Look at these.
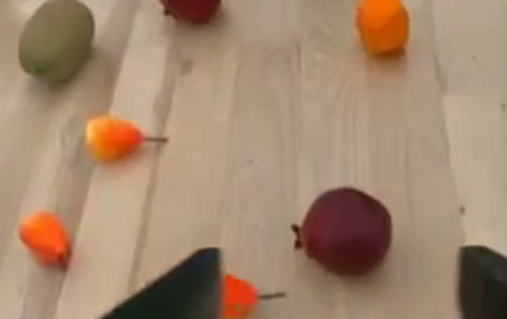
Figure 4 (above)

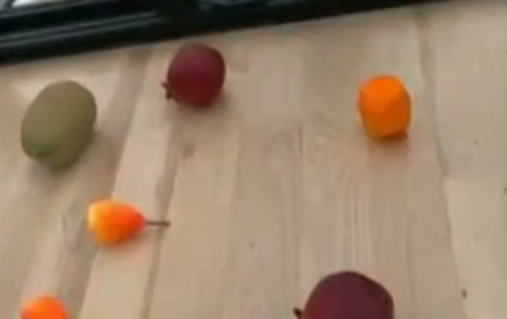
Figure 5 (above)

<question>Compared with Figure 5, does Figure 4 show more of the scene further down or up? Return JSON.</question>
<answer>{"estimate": "down"}</answer>
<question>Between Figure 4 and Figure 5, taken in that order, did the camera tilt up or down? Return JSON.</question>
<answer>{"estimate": "up"}</answer>
